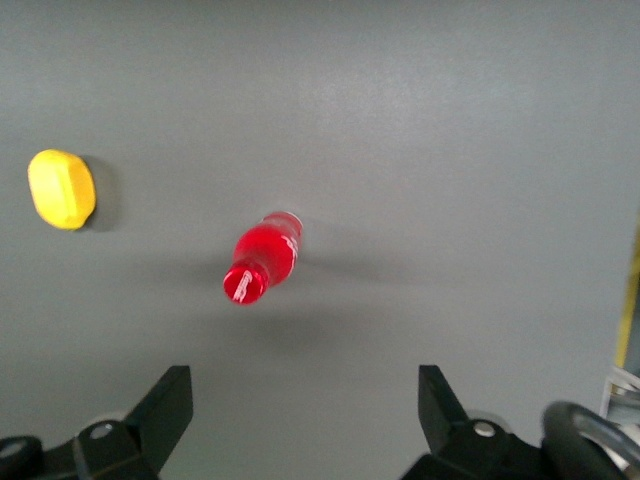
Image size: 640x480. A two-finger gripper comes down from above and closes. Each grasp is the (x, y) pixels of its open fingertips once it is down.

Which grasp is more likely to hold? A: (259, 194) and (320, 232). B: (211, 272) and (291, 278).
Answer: B

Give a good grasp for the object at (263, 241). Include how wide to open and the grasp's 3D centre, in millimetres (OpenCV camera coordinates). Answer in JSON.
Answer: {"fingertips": [[226, 247], [286, 284]], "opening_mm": 50, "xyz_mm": [-48, 18, 275]}

